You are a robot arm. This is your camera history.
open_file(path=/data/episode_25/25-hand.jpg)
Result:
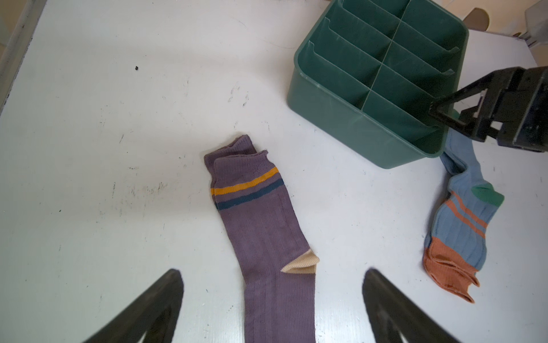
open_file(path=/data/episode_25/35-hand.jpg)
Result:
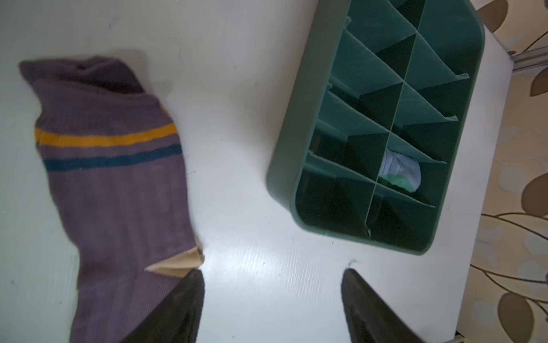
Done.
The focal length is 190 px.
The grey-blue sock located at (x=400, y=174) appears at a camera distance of 26cm.
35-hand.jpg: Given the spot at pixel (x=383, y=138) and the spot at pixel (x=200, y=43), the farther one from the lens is the spot at pixel (x=383, y=138).
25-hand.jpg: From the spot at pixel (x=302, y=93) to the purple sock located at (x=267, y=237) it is 20cm.
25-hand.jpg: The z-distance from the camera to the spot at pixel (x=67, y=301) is 21cm.
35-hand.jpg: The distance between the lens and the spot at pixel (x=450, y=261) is 46cm.
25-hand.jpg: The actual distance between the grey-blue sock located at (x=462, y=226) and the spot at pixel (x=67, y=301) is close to 56cm.
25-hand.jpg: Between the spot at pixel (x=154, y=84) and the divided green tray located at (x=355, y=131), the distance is 32cm.
